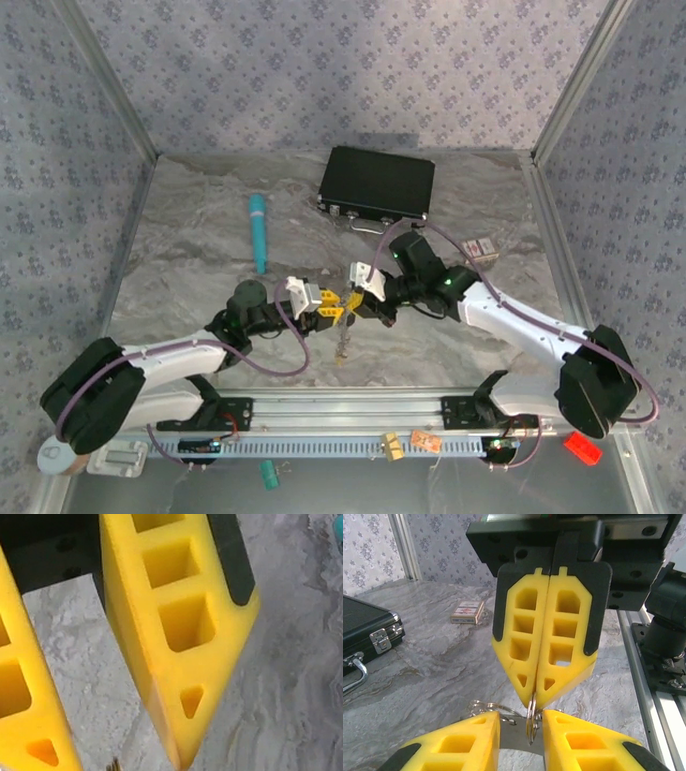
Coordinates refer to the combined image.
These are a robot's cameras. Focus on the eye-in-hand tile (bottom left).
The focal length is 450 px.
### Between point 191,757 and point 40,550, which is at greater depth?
point 40,550

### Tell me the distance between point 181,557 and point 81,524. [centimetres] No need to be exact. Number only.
5

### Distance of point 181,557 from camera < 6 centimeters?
No.

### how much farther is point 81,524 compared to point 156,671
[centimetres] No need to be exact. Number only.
4

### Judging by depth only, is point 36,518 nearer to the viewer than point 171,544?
No.

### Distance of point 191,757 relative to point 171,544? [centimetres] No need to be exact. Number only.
4

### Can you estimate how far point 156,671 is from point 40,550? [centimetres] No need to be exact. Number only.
6

